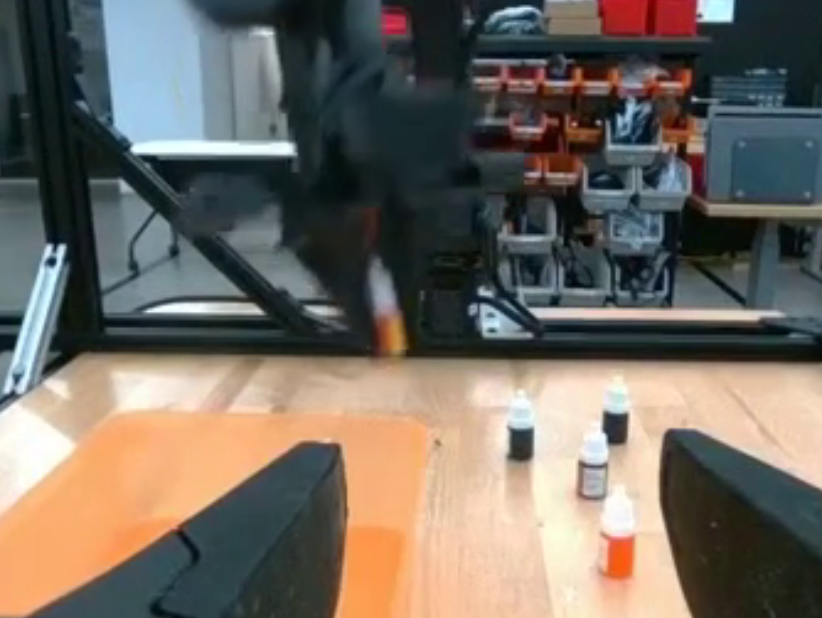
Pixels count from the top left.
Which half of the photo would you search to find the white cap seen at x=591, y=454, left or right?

Right.

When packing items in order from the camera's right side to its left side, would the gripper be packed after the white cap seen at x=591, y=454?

Yes.

